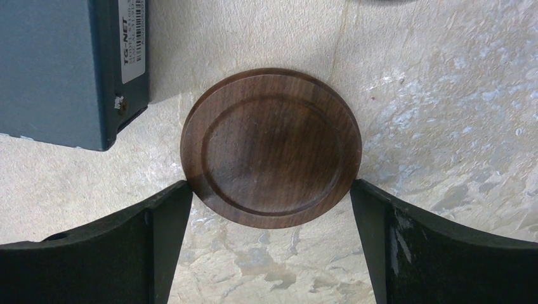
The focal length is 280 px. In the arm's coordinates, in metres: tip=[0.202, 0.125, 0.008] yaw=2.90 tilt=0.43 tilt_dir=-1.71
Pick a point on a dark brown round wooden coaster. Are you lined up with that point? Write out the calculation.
Dark brown round wooden coaster: pixel (271, 145)
Spot straight below the gripper: (271, 184)
Error right in the image ≈ 0.001 m
Error up in the image ≈ 0.026 m
Image right, in the arm's axes = (cos(yaw), sin(yaw)) = (cos(2.90), sin(2.90)) = (-0.971, 0.239)
Image up, in the arm's axes = (-sin(yaw), cos(yaw)) = (-0.239, -0.971)
Move = error right · image right + error up · image up = 0.001 · (-0.971, 0.239) + 0.026 · (-0.239, -0.971) = (-0.007, -0.025) m
Target = tip + move = (0.202, 0.125) + (-0.007, -0.025) = (0.195, 0.100) m
Distance to move = √((-0.007)² + (-0.025)²) = 0.026 m
Lined up (within 0.02 m)? 0.026 ≥ 0.02, so no
